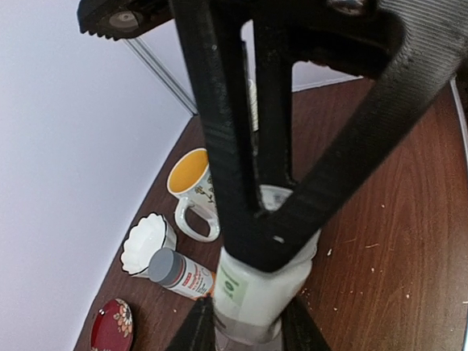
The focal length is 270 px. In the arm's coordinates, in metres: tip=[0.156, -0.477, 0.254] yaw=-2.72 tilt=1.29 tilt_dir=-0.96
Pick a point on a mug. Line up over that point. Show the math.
Mug: at (188, 172)
Spot straight below the gripper: (249, 311)
Gap right in the picture ≈ -0.198 m
Gap up in the picture ≈ 0.290 m
Picture right, in the arm's axes = (cos(yaw), sin(yaw)) = (cos(-2.72), sin(-2.72)) = (-0.912, -0.409)
Picture up, in the arm's axes = (-sin(yaw), cos(yaw)) = (0.409, -0.912)
Move = gap right * picture right + gap up * picture up = -0.198 * (-0.912, -0.409) + 0.290 * (0.409, -0.912) = (0.299, -0.183) m
Goal = tip + move = (0.156, -0.477) + (0.299, -0.183) = (0.455, -0.660) m
Distance to move = sqrt(0.299^2 + (-0.183)^2) = 0.351 m
Lined up already (within 0.02 m)? 0.351 >= 0.02, so no
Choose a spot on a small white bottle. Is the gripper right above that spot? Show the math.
Small white bottle: at (172, 270)
Spot straight below the gripper: (249, 311)
Gap right in the picture ≈ -0.193 m
Gap up in the picture ≈ 0.112 m
Picture right, in the arm's axes = (cos(yaw), sin(yaw)) = (cos(-2.72), sin(-2.72)) = (-0.912, -0.409)
Picture up, in the arm's axes = (-sin(yaw), cos(yaw)) = (0.409, -0.912)
Move = gap right * picture right + gap up * picture up = -0.193 * (-0.912, -0.409) + 0.112 * (0.409, -0.912) = (0.222, -0.023) m
Goal = tip + move = (0.156, -0.477) + (0.222, -0.023) = (0.378, -0.500) m
Distance to move = sqrt(0.222^2 + (-0.023)^2) = 0.223 m
Lined up (within 0.02 m)? 0.223 >= 0.02, so no
